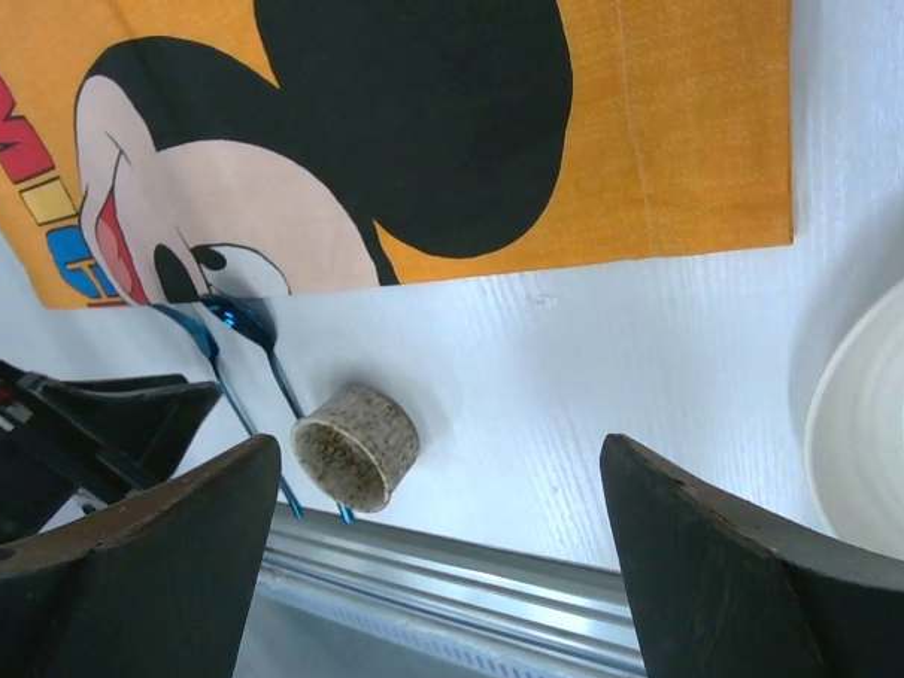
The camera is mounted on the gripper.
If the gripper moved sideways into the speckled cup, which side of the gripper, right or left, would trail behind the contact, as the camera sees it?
Right
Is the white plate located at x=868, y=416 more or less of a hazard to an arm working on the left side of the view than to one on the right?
Less
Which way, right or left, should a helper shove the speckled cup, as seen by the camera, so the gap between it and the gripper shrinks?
Right
